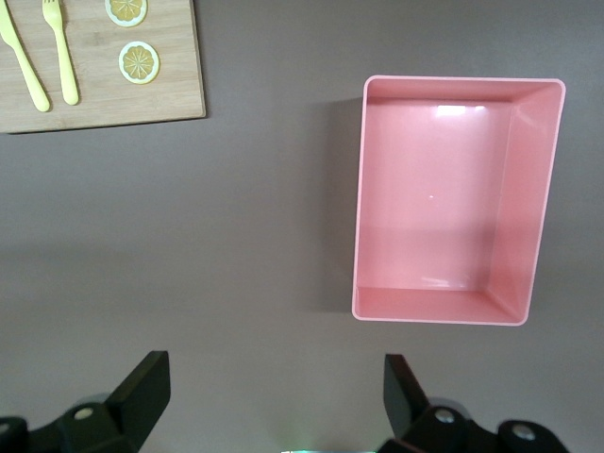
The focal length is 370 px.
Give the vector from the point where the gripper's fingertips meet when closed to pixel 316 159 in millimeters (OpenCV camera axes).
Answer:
(29, -165, 392)

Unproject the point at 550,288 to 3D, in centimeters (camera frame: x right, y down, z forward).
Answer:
(39.3, 9.6, 57.8)

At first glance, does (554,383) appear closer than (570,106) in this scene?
No

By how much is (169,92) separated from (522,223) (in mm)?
541

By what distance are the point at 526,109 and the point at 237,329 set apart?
55.2 centimetres

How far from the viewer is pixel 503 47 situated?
50.9cm

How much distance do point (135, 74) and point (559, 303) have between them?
747mm

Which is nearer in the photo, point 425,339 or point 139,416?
point 139,416

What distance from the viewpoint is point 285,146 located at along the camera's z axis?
0.554 metres

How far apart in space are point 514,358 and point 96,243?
72.2 centimetres

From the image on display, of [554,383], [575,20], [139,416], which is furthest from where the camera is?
[554,383]

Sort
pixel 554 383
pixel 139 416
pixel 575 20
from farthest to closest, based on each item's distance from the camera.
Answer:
pixel 554 383, pixel 575 20, pixel 139 416

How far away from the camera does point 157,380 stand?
138 millimetres

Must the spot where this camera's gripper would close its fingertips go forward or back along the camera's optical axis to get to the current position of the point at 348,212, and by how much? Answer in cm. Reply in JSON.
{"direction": "forward", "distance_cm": 40.7}

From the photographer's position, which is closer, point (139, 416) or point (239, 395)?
point (139, 416)

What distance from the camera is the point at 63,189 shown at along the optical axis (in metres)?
0.584

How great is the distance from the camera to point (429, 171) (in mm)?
550

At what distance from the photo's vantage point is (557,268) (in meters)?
0.570

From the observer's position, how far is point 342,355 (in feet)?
2.042

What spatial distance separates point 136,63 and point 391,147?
0.395 metres

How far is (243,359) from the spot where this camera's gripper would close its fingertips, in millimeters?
507

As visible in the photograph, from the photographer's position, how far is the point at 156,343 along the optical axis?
2.083ft

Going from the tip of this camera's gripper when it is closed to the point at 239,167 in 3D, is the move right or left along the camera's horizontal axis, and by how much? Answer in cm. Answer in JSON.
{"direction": "left", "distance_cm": 9.0}

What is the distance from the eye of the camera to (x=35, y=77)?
1.759ft

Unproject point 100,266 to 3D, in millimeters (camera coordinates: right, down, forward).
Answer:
(-342, 65, 609)

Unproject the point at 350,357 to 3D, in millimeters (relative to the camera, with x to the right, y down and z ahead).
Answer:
(79, 221, 622)

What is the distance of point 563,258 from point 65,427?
2.178 feet
